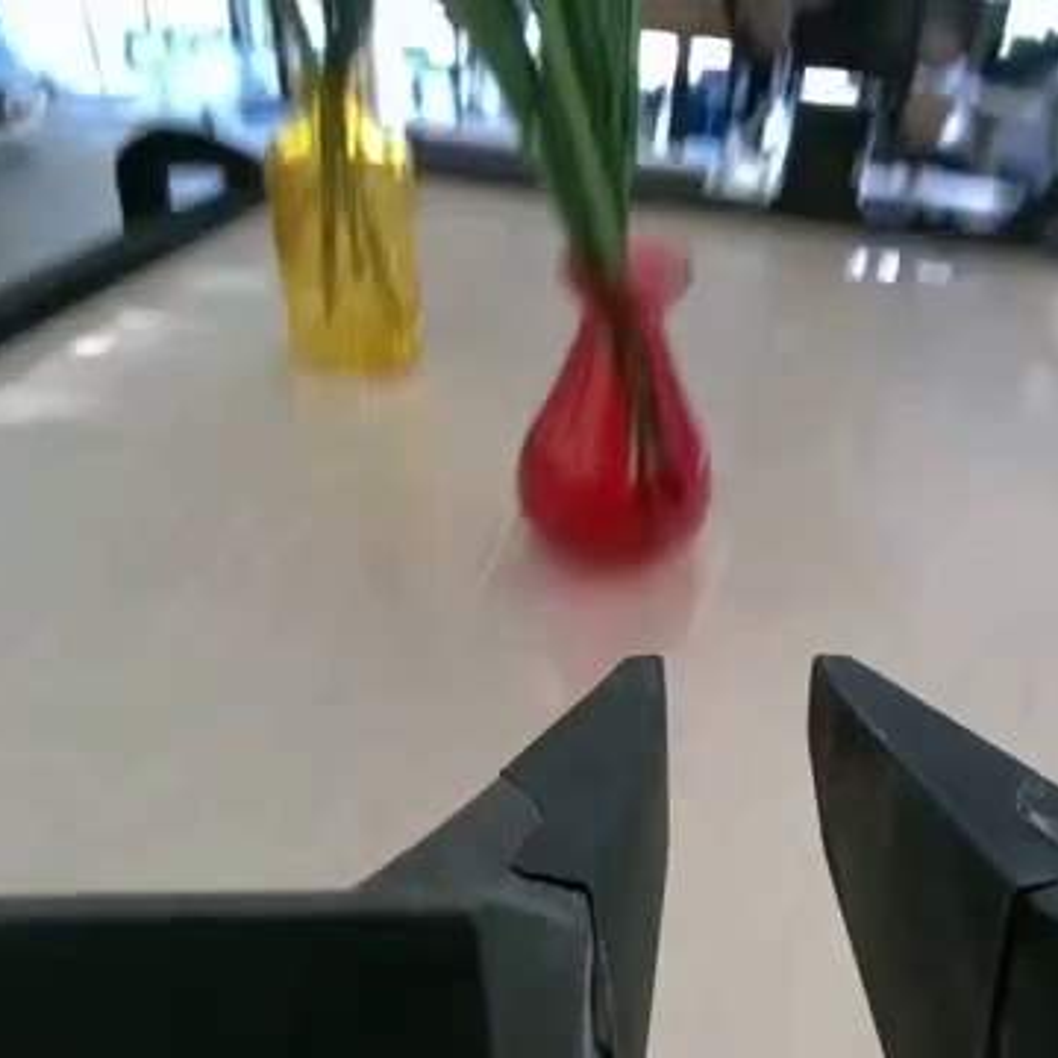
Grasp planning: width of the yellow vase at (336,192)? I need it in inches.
2.4

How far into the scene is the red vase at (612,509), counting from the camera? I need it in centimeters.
31.6

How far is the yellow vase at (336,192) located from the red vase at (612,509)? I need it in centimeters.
20.7

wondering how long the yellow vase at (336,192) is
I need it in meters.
0.122

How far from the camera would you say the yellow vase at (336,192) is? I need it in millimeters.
408

